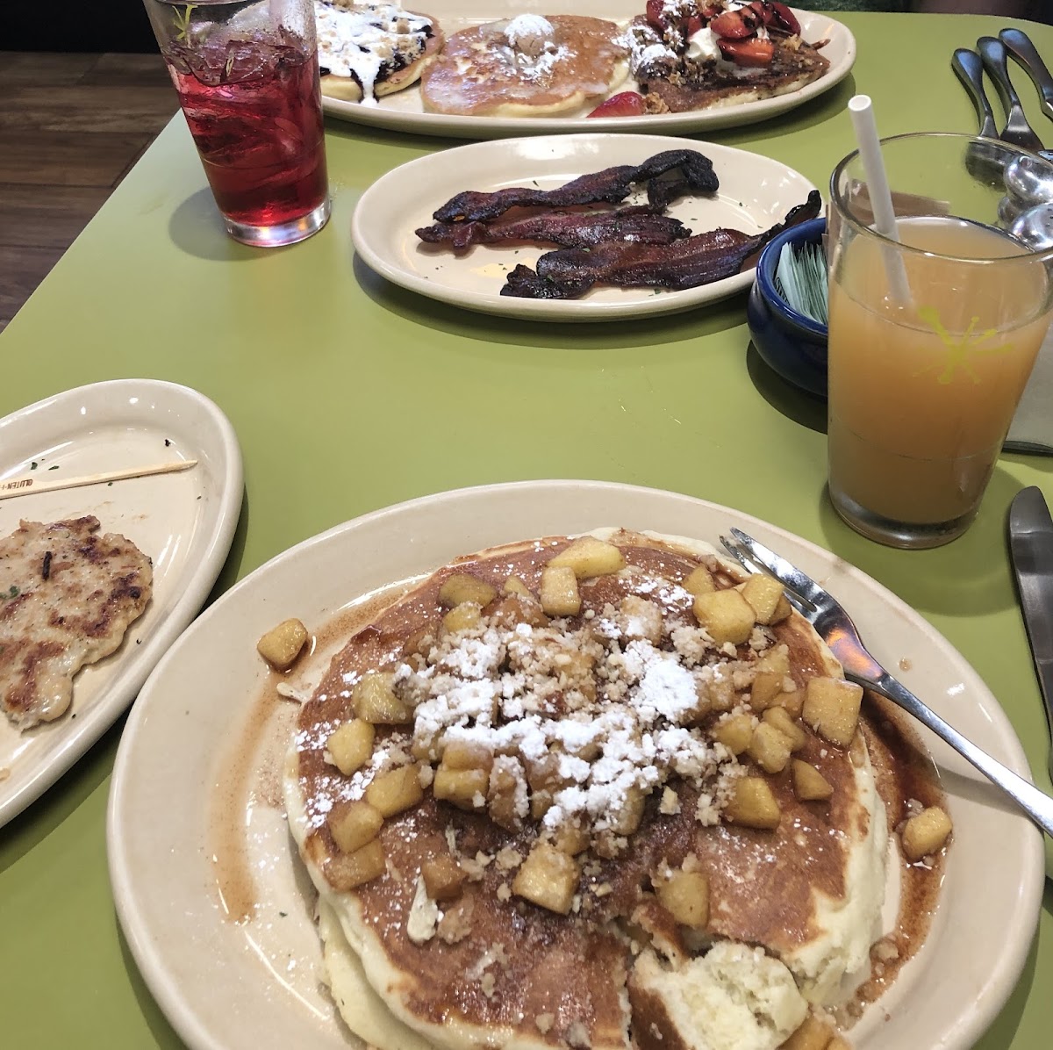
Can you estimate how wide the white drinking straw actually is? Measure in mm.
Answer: 7 mm
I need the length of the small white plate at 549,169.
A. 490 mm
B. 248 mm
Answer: B. 248 mm
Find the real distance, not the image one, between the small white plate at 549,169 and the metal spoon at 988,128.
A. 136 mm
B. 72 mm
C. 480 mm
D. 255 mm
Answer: D. 255 mm
